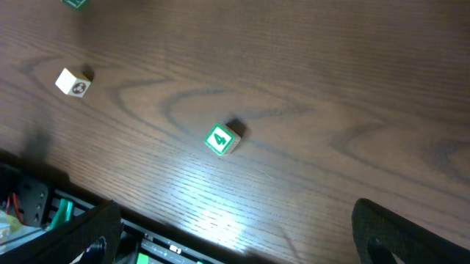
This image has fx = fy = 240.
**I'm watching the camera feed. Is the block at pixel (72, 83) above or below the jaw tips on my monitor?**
In the frame, the block at pixel (72, 83) is above the jaw tips.

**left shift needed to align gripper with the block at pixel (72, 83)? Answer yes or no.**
yes

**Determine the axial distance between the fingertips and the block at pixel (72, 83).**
Around 280 millimetres forward.

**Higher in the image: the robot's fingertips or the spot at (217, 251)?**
The robot's fingertips are higher in the image.

